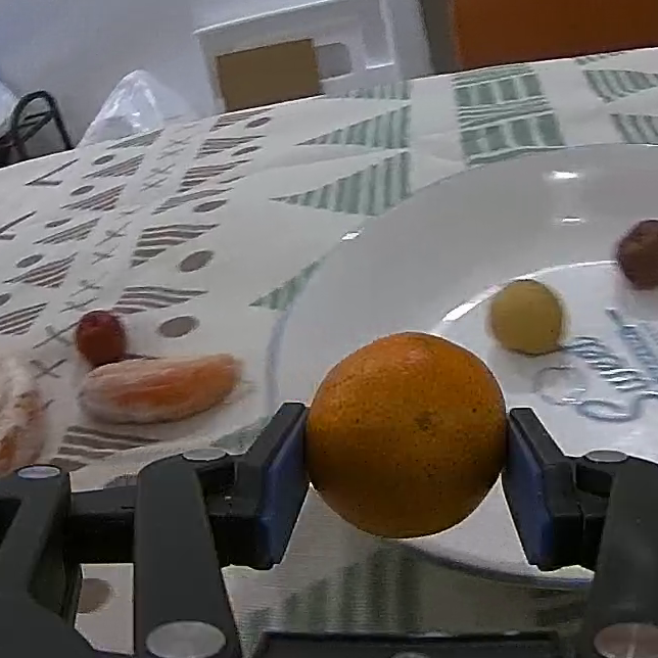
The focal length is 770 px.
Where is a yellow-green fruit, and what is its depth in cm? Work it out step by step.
Position in the image: (528, 314)
Opposite edges: (488, 311), (564, 322)
Span in the image = √((564 − 488)² + (322 − 311)²) = 77 px
True span ≈ 2.7 cm
Distance from the camera = focal length × true span / span in the image = 770 × 2.7 / 77 = 27.0 cm
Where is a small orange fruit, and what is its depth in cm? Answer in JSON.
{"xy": [403, 433], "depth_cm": 11.7}
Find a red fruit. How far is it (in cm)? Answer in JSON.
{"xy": [102, 341], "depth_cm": 30.9}
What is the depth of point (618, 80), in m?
0.462
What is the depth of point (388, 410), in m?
0.118
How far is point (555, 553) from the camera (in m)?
0.092
